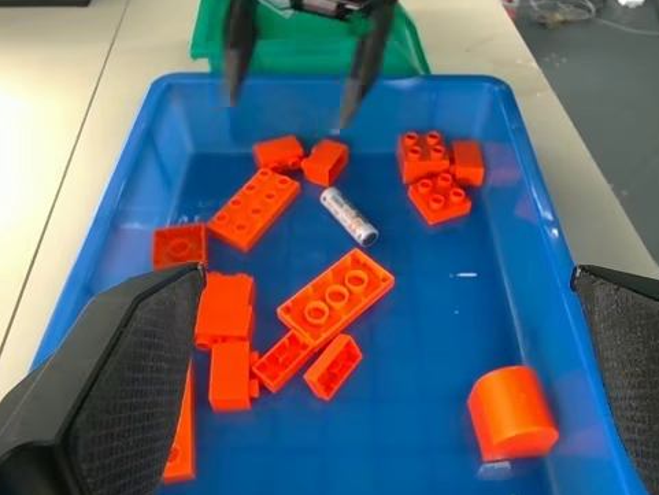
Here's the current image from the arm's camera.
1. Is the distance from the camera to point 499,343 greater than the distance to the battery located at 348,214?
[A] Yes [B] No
B
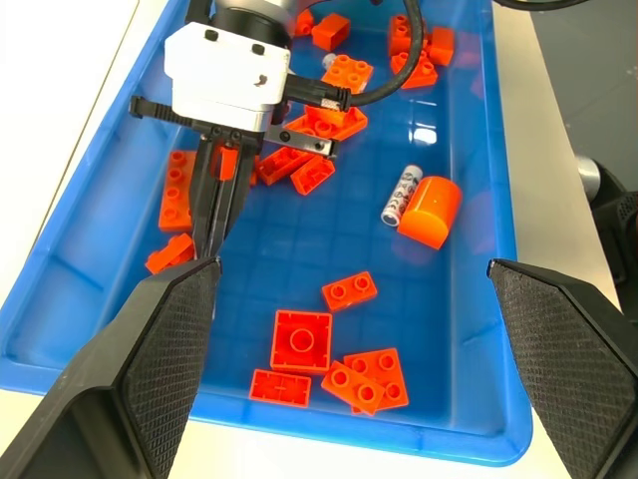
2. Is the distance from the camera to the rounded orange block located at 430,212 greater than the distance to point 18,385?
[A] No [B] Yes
B
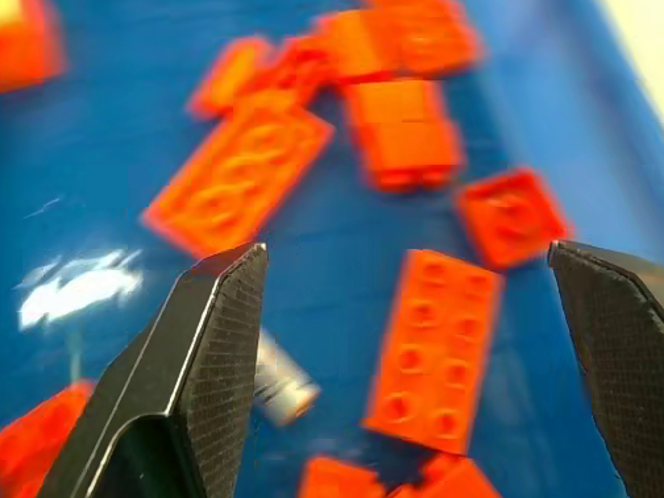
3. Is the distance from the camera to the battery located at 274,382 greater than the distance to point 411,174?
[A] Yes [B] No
B
